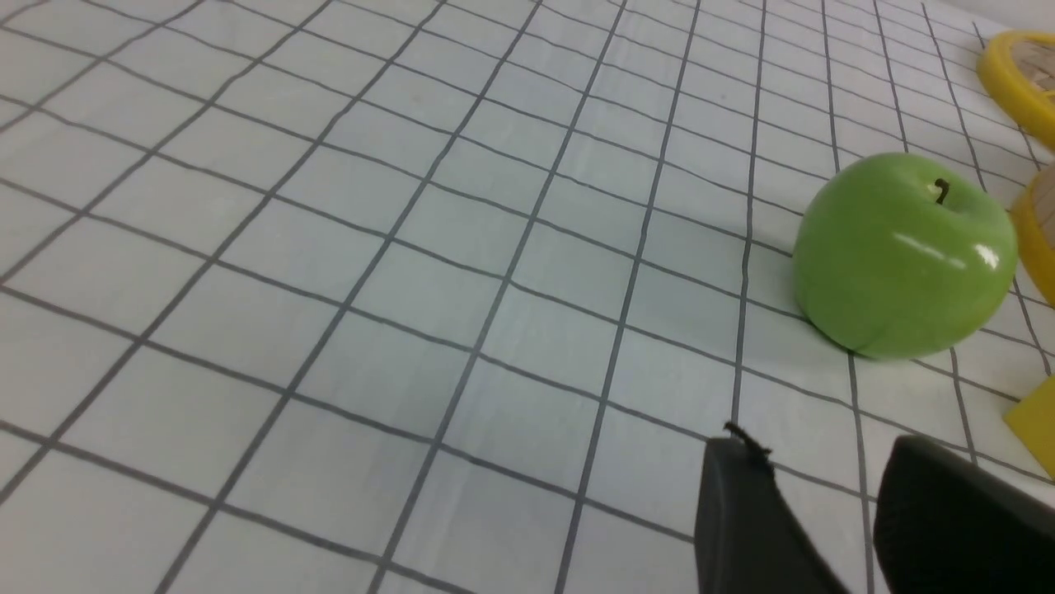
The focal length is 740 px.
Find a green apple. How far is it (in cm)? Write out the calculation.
Pixel: (907, 246)
Edge pixels: (849, 349), (953, 173)
Span in pixels = √((953 − 849)² + (349 − 173)²) = 204 px
Physical span ≈ 7.8 cm
Distance = focal length × physical span ÷ span in pixels = 740 × 7.8 ÷ 204 = 28.3 cm
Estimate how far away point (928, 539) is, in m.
0.100
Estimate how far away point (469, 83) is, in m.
0.377
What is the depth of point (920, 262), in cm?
27.1
